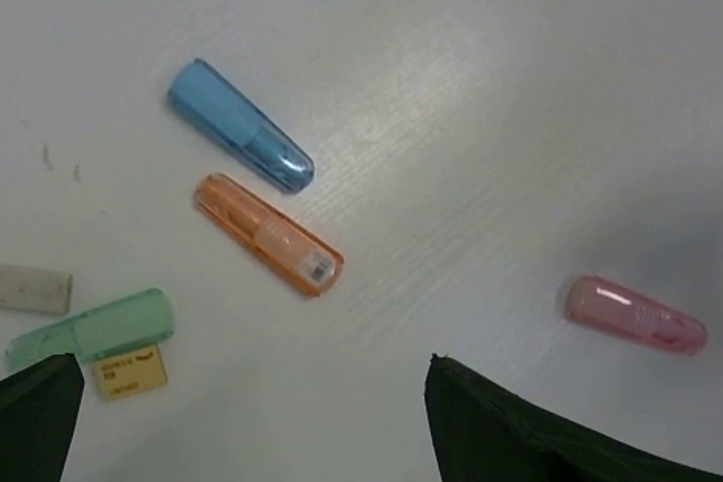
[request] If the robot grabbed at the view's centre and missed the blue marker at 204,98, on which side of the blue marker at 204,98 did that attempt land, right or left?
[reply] Right
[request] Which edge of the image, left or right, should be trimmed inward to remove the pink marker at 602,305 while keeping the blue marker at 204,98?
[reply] Right
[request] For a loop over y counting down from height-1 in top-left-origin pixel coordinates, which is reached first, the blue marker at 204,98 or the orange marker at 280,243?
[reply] The orange marker
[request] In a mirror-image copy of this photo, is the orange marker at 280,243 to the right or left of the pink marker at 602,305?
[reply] Right
